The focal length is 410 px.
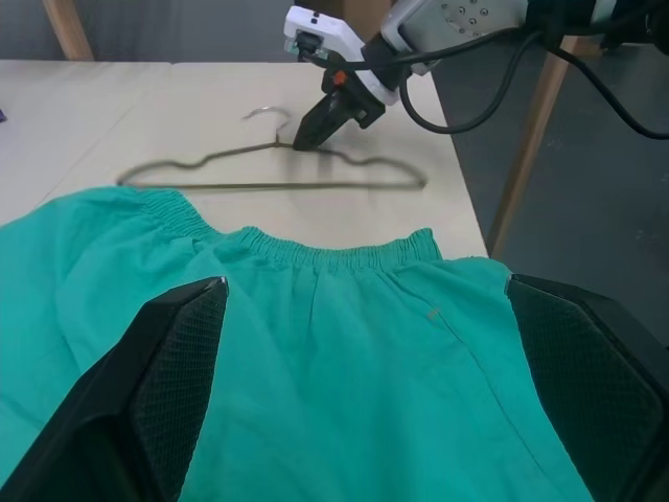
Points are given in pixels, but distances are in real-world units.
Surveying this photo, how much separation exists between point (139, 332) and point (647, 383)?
0.083 m

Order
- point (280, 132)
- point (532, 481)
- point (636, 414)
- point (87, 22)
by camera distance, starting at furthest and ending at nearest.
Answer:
1. point (87, 22)
2. point (280, 132)
3. point (532, 481)
4. point (636, 414)

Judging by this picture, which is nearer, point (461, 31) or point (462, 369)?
point (462, 369)

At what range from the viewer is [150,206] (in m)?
0.298

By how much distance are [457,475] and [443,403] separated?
0.116 ft

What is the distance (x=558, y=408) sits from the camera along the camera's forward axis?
0.269ft

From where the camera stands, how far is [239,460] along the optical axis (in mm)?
184

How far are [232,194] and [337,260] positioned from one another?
0.142 meters

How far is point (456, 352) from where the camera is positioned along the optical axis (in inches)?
9.34

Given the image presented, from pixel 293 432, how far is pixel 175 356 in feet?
0.436

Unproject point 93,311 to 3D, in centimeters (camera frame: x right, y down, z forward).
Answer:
(-13.6, 3.3, 22.9)

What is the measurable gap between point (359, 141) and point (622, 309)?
387 millimetres

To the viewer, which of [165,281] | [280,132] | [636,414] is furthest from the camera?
[280,132]

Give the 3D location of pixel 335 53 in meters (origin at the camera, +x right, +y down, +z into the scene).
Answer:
(0.000, -0.161, 0.330)

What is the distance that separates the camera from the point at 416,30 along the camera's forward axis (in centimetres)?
31.0

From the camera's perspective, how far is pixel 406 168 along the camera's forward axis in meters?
0.400

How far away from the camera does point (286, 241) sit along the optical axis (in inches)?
11.88

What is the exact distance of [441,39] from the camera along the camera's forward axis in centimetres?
30.8

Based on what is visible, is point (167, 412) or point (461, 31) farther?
point (461, 31)

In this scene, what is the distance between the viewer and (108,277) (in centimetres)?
24.5

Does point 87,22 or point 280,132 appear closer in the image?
point 280,132

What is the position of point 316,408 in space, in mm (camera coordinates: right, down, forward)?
(-10, 81, 215)

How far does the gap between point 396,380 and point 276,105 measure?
398mm
